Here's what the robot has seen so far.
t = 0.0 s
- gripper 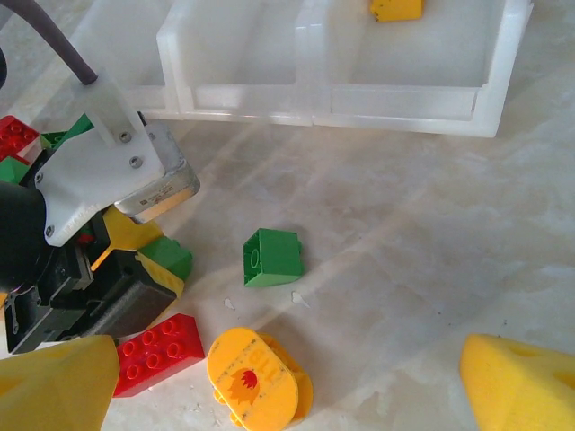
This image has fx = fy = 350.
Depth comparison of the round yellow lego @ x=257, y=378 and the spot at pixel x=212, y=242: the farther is the spot at pixel x=212, y=242.
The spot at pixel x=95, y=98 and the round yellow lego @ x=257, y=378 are 16.5 cm apart.
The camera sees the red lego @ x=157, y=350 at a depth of 23.6 cm.
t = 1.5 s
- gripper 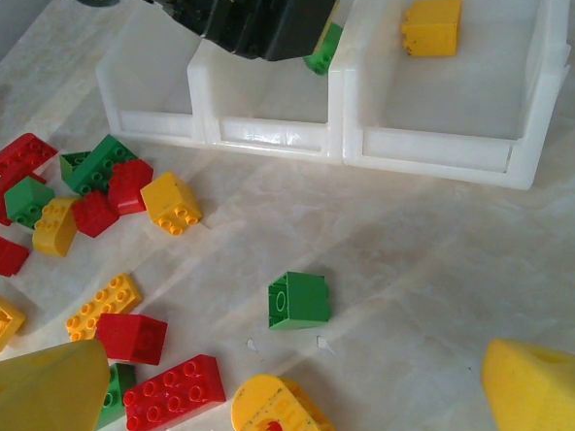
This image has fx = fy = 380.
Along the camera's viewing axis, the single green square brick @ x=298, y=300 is 24.3 cm out.
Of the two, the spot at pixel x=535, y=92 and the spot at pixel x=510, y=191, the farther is the spot at pixel x=510, y=191.
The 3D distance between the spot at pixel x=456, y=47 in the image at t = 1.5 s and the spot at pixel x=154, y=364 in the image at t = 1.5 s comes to 34.6 cm.
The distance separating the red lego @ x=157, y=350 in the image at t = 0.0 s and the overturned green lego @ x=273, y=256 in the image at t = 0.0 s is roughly 10.1 cm.
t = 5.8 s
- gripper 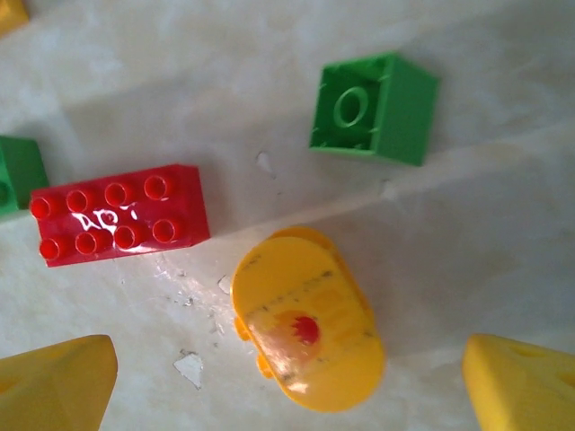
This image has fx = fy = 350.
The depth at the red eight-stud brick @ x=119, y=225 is 13.3 cm.
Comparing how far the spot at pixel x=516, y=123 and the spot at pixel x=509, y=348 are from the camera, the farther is the spot at pixel x=516, y=123.
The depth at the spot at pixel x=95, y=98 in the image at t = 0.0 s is 16.2 cm.
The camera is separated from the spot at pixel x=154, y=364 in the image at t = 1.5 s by 28.2 cm.
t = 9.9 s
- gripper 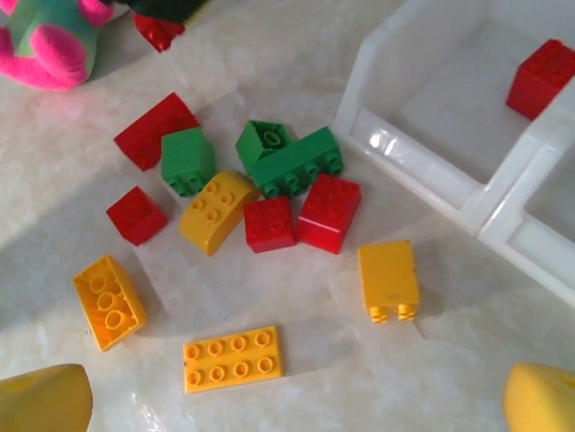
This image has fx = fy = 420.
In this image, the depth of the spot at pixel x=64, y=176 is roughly 38.4 cm.
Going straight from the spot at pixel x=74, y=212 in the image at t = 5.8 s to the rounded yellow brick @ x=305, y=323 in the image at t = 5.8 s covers 9.6 cm.
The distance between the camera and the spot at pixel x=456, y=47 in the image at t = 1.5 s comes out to 31.1 cm.
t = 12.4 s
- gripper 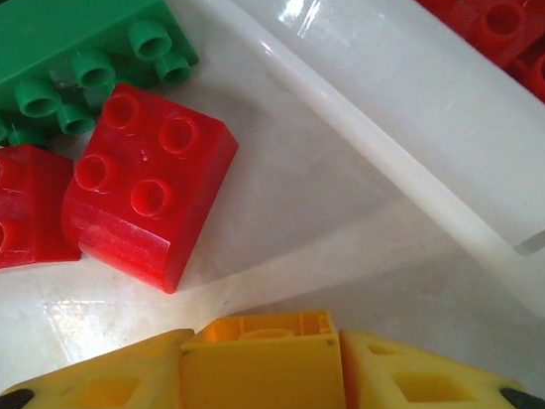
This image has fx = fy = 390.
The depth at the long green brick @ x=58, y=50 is 8.8 cm.
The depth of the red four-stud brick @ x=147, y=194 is 9.3 cm.
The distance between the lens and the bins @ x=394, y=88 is 7.1 cm.
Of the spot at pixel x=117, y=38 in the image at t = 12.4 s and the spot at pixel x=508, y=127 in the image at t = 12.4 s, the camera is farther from the spot at pixel x=117, y=38 in the image at t = 12.4 s.
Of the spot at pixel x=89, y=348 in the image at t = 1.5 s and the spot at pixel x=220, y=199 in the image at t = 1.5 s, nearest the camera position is the spot at pixel x=89, y=348 in the image at t = 1.5 s.
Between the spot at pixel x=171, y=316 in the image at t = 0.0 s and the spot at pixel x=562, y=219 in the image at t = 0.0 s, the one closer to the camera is the spot at pixel x=562, y=219 in the image at t = 0.0 s.
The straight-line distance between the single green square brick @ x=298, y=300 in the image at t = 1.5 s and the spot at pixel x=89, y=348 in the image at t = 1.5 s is 16.7 cm.
